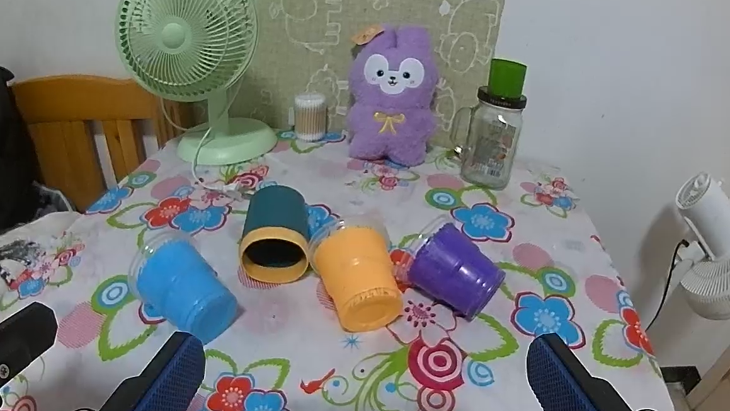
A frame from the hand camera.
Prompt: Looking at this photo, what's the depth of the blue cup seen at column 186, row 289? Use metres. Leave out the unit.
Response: 0.282

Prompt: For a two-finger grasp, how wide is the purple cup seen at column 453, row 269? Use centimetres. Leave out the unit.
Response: 7.7

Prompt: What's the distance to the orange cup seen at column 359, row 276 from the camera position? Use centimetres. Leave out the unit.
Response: 31.1

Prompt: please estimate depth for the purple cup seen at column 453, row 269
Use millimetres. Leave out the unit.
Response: 330

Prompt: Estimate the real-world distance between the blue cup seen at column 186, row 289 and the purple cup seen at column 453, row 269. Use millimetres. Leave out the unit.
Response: 225

